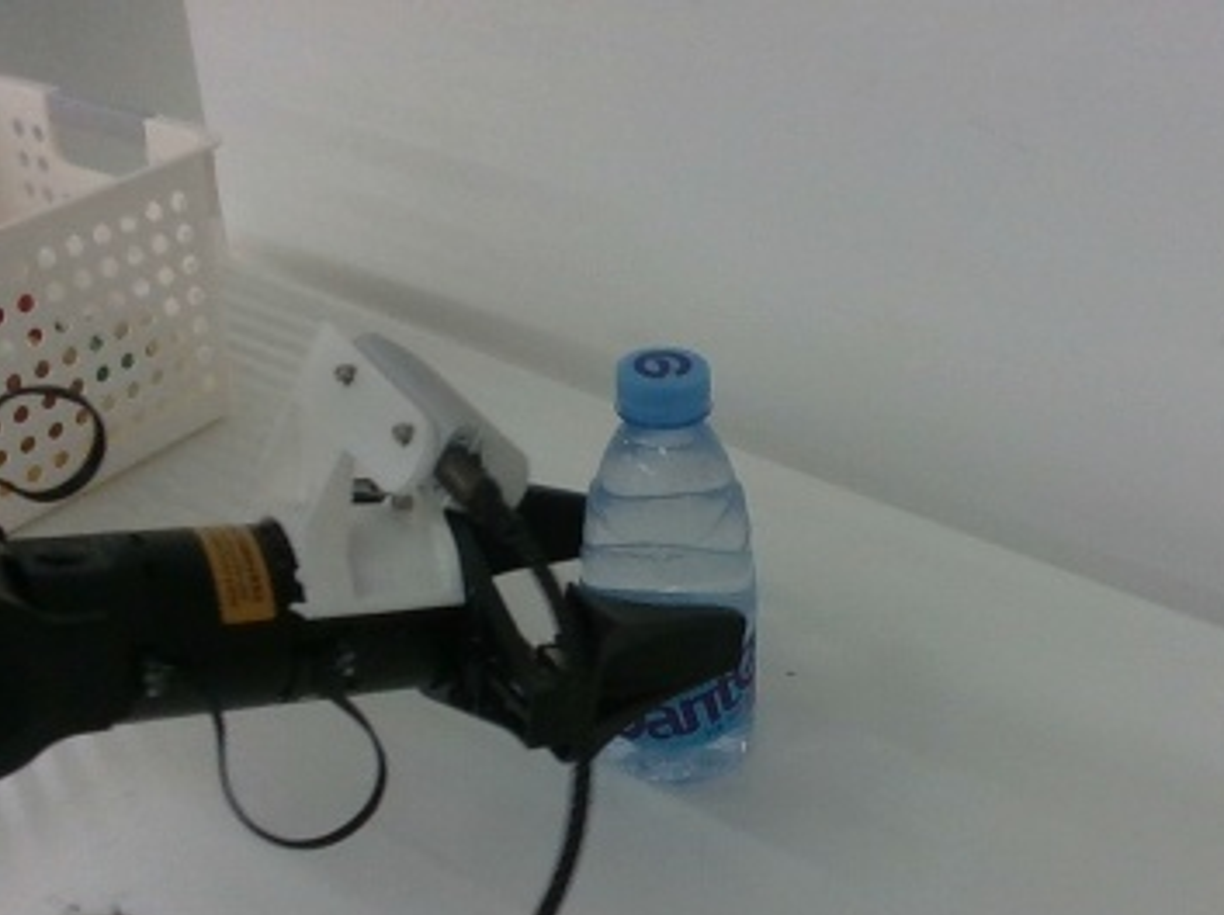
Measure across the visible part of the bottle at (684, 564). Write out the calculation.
Actual span ≈ 5.9 cm
Opposite edges: (584, 564), (750, 564)
Span in pixels = 750 - 584 = 166 px
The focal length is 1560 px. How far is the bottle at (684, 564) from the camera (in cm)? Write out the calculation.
Distance from the camera = focal length × actual span / span in pixels = 1560 × 5.9 / 166 = 55.4 cm
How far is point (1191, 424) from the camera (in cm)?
69.7
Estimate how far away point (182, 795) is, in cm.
59.1
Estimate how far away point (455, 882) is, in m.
0.560
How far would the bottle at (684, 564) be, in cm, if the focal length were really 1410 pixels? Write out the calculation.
Distance from the camera = focal length × actual span / span in pixels = 1410 × 5.9 / 166 = 50.1 cm
